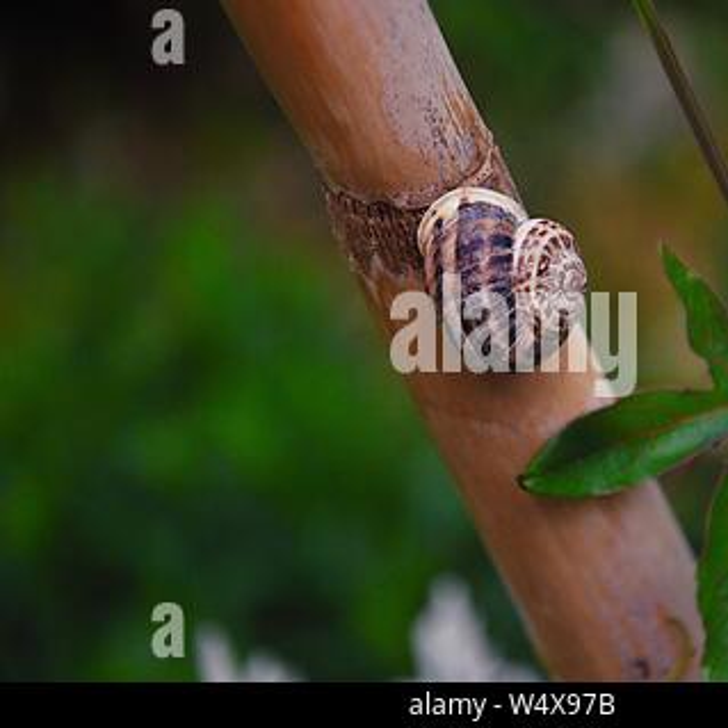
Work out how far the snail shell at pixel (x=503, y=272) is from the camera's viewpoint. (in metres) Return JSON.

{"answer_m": 0.333}

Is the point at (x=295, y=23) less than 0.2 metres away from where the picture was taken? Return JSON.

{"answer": false}

